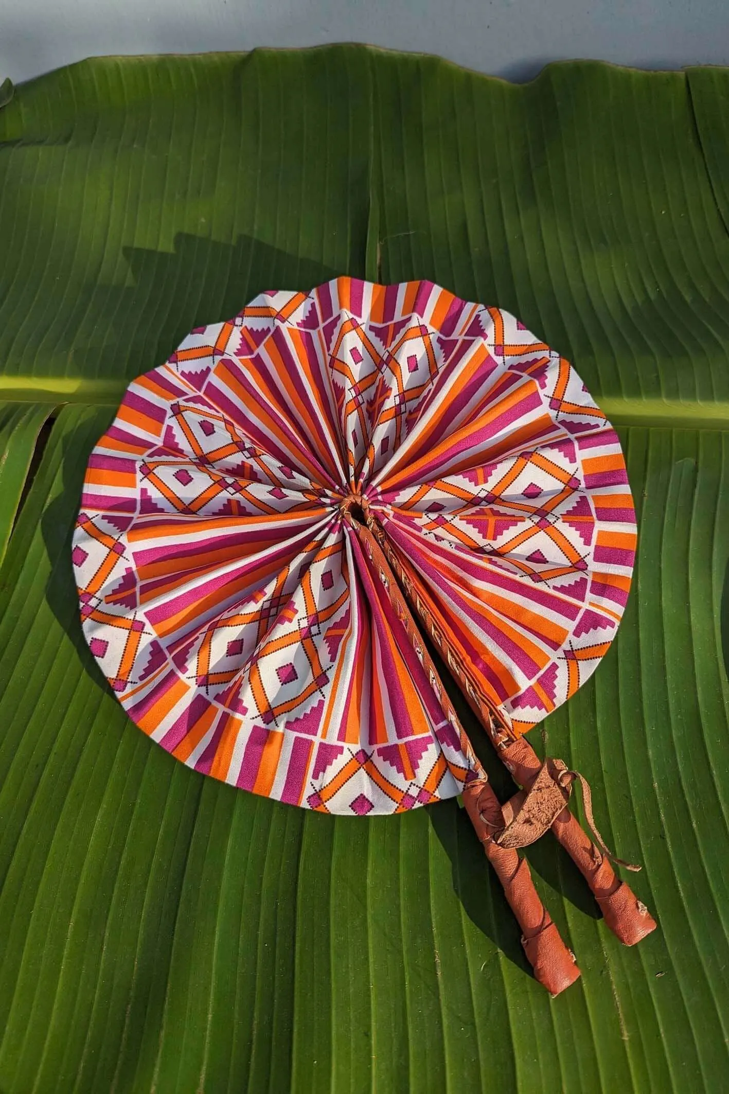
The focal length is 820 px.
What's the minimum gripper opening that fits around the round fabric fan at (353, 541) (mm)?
243
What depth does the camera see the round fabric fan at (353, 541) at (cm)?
35.9
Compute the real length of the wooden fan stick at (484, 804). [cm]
21.7
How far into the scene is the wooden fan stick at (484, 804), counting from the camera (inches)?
13.4
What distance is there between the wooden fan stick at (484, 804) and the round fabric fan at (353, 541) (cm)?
12.4
